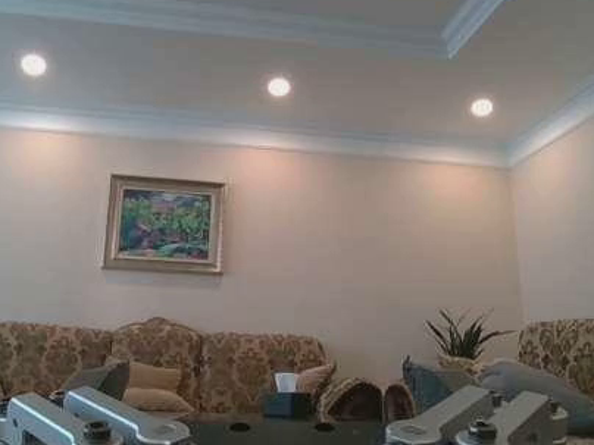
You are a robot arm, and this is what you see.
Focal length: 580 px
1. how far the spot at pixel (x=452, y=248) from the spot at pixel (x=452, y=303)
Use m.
0.402 m
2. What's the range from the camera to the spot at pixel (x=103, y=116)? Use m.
3.899 m
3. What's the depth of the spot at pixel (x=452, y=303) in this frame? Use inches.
162.6 in
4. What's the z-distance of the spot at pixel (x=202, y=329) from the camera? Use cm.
364.8 cm
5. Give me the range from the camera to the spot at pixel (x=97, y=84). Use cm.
364.7 cm
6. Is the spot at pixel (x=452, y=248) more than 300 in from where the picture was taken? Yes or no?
no
